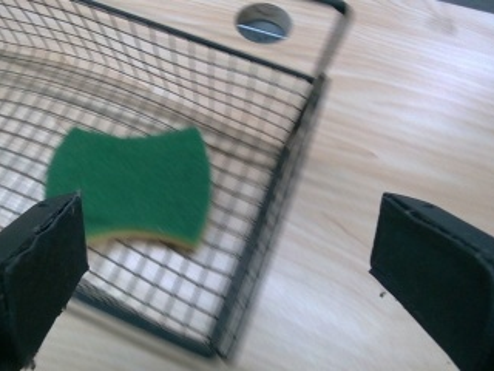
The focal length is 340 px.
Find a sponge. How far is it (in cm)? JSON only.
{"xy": [133, 186], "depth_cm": 20.3}
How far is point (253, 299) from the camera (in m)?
0.200
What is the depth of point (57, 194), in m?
0.205
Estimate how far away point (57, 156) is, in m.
0.214
